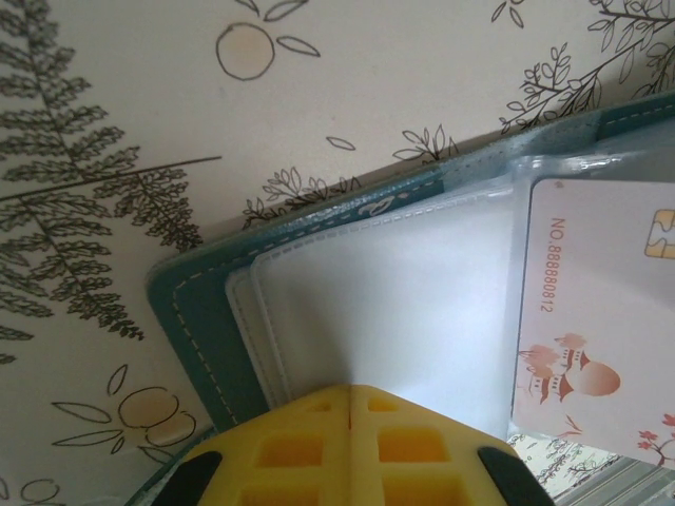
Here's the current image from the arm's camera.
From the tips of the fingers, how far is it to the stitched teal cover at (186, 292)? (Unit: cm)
4.6
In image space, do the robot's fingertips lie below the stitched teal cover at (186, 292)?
yes
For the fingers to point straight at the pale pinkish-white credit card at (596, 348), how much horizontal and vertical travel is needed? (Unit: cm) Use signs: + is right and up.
(5.9, 0.9)
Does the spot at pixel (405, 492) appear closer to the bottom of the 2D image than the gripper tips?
yes
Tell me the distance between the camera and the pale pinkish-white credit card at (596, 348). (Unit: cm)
9.7
